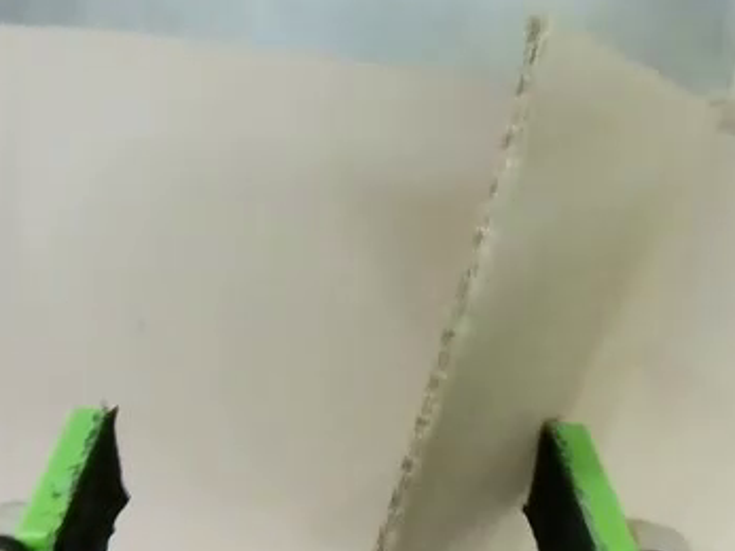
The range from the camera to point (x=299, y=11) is 121 cm.
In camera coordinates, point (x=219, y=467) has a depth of 38 cm.
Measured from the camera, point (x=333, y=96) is 32 cm away.
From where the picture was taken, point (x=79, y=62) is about 36 cm away.
